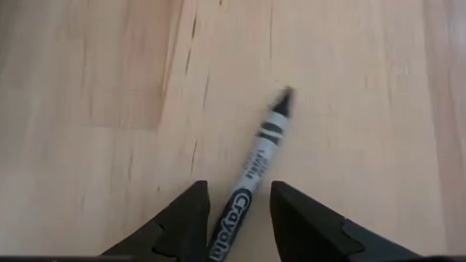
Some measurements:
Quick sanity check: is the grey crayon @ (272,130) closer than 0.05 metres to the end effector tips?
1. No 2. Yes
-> 2.
